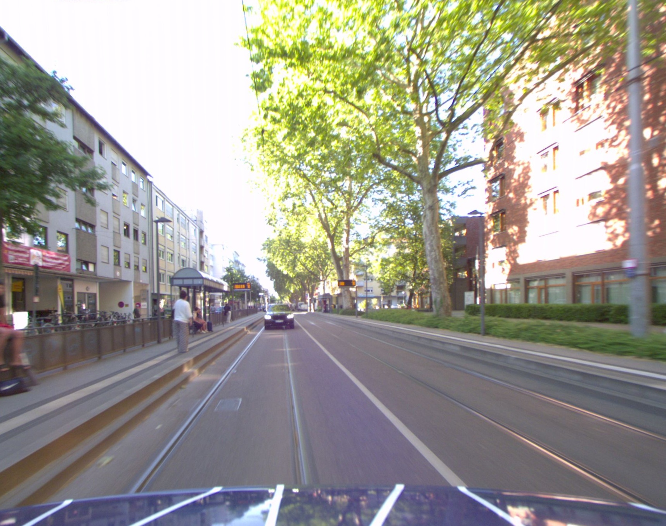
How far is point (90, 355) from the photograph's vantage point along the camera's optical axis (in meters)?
7.44

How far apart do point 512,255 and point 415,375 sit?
1053 inches

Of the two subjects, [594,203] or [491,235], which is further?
[491,235]

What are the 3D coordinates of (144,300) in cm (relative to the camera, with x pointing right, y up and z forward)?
(-1956, -382, 3373)

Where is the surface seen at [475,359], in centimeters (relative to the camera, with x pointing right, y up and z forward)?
(352, -251, 940)

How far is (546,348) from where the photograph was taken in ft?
35.1

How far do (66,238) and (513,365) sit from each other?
86.0 feet

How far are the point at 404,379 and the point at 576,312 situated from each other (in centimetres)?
1929

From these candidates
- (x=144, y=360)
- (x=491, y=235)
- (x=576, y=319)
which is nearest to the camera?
(x=144, y=360)

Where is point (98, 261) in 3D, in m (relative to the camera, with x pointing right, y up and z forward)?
(-17.57, 0.19, 24.22)

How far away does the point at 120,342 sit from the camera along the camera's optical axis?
9051 mm

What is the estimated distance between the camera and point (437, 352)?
1137cm

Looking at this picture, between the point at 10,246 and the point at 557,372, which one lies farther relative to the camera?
the point at 10,246

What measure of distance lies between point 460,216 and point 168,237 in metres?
37.8

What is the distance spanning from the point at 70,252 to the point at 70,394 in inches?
814

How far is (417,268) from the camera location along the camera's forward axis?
52976 mm

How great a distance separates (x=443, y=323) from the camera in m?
17.4

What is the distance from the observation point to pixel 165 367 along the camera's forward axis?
7323 millimetres

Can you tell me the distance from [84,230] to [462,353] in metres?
24.8

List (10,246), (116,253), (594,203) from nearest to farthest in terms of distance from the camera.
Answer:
(10,246) → (594,203) → (116,253)

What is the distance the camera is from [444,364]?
9.86 meters

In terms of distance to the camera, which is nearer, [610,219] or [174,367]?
[174,367]

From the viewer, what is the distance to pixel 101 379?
20.2ft
